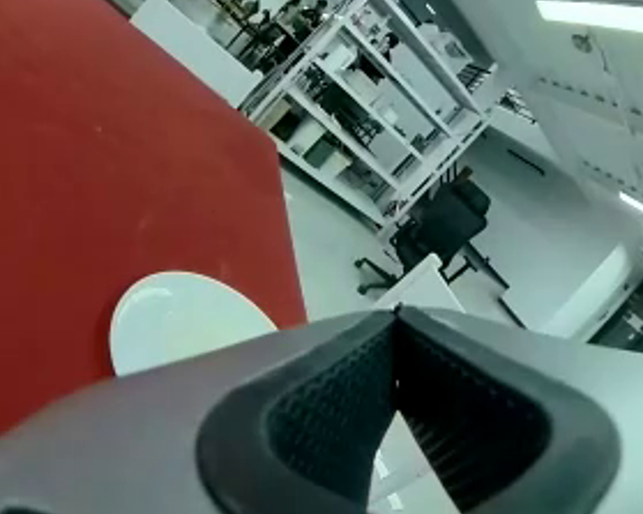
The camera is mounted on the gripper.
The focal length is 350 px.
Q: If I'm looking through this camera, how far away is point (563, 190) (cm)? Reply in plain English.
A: From the lens, point (563, 190) is about 403.1 cm away.
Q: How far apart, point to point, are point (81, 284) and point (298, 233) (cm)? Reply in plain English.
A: The segment joining point (81, 284) and point (298, 233) has a length of 225.7 cm.
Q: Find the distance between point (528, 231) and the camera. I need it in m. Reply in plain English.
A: The camera sees point (528, 231) at a depth of 4.180 m.
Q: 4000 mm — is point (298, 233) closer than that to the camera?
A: yes
